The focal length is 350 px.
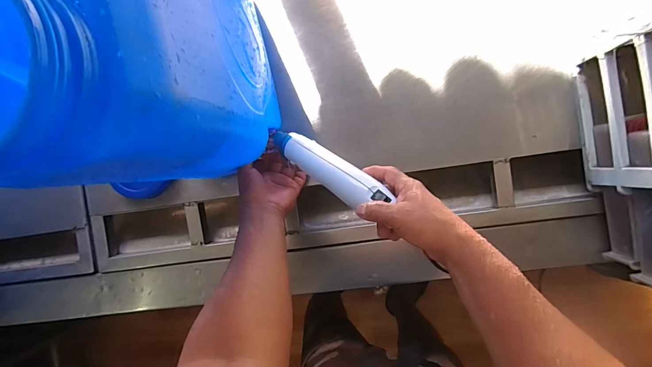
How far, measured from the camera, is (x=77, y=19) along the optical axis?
20.5 cm

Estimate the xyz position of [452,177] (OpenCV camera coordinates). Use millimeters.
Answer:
(232, -12, 640)

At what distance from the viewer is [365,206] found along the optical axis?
40.3cm

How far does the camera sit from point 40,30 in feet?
0.595

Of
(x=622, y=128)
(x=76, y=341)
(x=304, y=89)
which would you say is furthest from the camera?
(x=76, y=341)

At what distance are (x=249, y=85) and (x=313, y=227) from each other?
307mm

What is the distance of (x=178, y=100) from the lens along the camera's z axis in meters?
0.248

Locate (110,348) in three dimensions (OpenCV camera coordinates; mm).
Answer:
(-828, 633, 1345)

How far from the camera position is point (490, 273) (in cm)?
32.8

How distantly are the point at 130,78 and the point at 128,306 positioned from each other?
593 millimetres

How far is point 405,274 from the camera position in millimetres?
578

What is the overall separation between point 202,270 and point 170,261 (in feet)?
0.206

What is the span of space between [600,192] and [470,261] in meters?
0.344

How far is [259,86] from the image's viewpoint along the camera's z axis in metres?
0.445

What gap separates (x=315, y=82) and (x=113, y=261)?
507 mm

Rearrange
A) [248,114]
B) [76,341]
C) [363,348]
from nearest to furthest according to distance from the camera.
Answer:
[248,114]
[363,348]
[76,341]

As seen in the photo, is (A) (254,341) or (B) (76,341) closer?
(A) (254,341)

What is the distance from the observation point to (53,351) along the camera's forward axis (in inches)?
47.26

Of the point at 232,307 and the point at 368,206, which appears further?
the point at 368,206

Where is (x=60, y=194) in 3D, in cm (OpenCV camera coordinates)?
(-57.8, 2.4, 76.4)

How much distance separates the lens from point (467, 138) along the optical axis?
22.49 inches

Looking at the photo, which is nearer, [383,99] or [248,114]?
[248,114]

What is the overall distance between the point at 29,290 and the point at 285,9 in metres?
0.728
